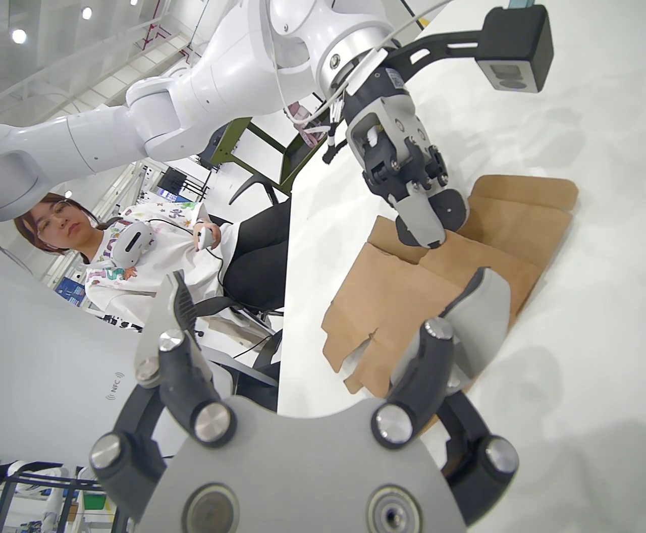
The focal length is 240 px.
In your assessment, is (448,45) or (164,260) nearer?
(448,45)

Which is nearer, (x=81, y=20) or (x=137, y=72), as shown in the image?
(x=81, y=20)

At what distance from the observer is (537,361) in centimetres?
14.4

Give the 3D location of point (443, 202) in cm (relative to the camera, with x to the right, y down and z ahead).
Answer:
(10.1, -3.9, 19.4)

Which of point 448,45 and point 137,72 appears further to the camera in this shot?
point 137,72

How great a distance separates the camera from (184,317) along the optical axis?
0.092 m

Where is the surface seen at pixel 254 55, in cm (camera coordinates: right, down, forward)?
(-6.6, -19.1, 22.8)

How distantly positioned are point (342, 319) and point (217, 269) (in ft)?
2.026

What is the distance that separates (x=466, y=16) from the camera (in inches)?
12.26

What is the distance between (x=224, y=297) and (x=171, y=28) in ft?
20.393

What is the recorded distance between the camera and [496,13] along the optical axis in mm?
126

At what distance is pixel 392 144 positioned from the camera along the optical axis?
177mm

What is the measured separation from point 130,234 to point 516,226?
3.074 ft

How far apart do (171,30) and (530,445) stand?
22.084 feet

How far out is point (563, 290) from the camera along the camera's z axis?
14.7 centimetres

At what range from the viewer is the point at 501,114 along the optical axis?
228mm

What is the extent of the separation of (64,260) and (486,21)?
5.374 m

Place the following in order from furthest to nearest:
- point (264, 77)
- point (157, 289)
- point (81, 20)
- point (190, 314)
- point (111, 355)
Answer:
point (81, 20) → point (157, 289) → point (111, 355) → point (264, 77) → point (190, 314)

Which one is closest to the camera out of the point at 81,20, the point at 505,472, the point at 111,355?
the point at 505,472

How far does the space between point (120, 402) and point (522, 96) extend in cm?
62.1

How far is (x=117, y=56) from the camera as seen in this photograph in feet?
12.918

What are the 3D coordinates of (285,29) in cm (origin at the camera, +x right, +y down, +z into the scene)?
(-3.2, -20.1, 21.0)

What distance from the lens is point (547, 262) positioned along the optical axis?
0.522 feet
